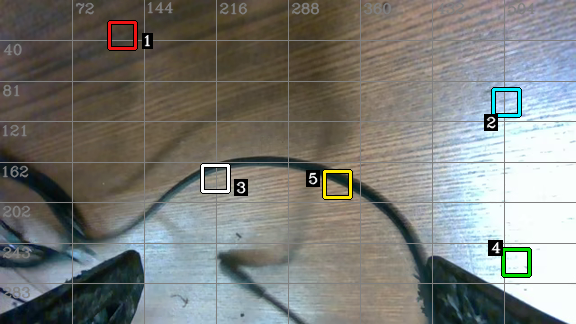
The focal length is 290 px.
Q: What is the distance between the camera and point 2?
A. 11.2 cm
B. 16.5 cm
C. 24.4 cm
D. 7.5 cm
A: A. 11.2 cm
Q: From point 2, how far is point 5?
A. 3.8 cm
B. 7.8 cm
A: B. 7.8 cm
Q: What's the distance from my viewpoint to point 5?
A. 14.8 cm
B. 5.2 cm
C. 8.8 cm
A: A. 14.8 cm
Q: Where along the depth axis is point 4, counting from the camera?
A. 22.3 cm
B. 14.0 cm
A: B. 14.0 cm
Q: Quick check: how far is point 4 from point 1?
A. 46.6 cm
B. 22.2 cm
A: B. 22.2 cm
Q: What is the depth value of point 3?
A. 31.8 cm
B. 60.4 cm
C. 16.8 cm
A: C. 16.8 cm
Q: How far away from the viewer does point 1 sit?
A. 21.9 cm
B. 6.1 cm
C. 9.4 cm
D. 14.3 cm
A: D. 14.3 cm
